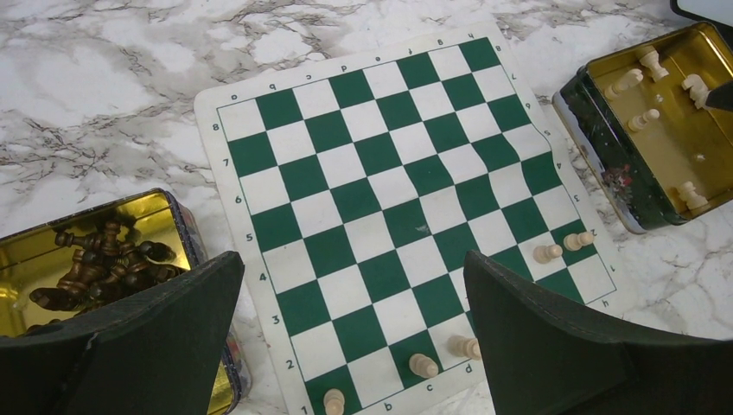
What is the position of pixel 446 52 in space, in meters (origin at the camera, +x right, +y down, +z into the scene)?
(0.082, -0.171, 0.399)

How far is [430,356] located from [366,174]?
0.560ft

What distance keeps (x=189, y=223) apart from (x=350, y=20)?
26.5cm

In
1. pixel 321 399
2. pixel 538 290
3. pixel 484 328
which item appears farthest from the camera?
pixel 321 399

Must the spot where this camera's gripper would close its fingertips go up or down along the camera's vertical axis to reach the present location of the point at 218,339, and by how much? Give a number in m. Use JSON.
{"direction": "down", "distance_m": 0.024}

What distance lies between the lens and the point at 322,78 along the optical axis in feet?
1.227

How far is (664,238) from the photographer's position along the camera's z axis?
373 millimetres

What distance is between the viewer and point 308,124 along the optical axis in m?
0.358

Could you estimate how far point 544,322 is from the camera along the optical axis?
0.270ft

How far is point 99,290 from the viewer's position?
0.910 ft

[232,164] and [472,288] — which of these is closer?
[472,288]

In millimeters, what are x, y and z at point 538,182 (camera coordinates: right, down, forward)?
(167, -29, 371)

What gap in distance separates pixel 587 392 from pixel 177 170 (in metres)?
0.347

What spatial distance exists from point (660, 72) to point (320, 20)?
14.78 inches

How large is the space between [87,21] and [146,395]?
0.423 metres

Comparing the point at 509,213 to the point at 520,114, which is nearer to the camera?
the point at 509,213

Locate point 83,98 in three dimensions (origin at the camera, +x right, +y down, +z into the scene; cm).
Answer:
(-26.3, -10.4, 34.0)

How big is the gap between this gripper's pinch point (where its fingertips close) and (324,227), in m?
0.187

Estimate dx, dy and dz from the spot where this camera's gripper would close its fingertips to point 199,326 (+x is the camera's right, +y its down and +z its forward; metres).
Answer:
(-0.043, 0.015, -0.039)

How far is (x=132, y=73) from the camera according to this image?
13.87 inches

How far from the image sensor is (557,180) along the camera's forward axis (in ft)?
1.226

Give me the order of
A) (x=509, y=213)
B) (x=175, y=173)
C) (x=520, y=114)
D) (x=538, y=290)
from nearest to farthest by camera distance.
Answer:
(x=538, y=290) → (x=175, y=173) → (x=509, y=213) → (x=520, y=114)

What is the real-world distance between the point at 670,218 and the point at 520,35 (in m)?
0.244

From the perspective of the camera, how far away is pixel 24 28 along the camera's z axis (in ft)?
1.154

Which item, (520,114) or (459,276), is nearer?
(459,276)

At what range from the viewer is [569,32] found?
42.8cm

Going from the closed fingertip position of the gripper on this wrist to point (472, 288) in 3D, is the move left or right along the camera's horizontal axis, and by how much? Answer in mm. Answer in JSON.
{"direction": "right", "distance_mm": 45}
